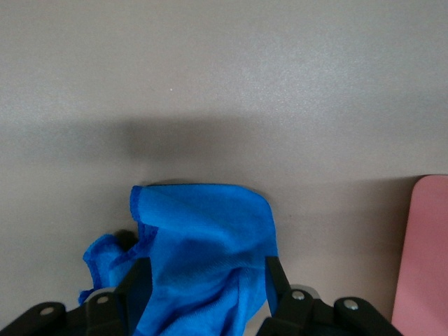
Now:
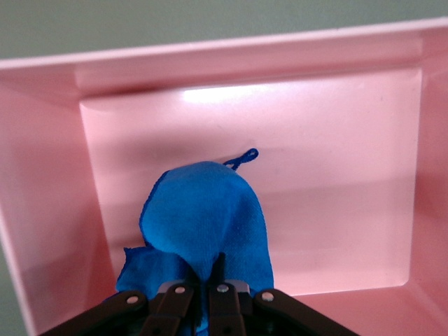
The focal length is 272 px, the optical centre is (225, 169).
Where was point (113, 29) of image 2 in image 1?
out of view
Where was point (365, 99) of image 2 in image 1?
out of view
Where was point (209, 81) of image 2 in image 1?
out of view
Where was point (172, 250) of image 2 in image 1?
moved
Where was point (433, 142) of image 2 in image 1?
out of view
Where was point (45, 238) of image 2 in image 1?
out of view
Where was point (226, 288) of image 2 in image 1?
on the gripper
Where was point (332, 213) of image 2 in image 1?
out of view
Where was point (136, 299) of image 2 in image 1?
on the gripper
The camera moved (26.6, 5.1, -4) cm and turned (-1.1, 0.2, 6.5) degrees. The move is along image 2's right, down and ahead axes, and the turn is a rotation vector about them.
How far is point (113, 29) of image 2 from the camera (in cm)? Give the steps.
In image 1: out of view, so can't triangulate
Depth by eye ≈ 22.3 cm
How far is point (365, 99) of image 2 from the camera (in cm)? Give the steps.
In image 1: out of view, so can't triangulate
Depth by eye ≈ 23.6 cm
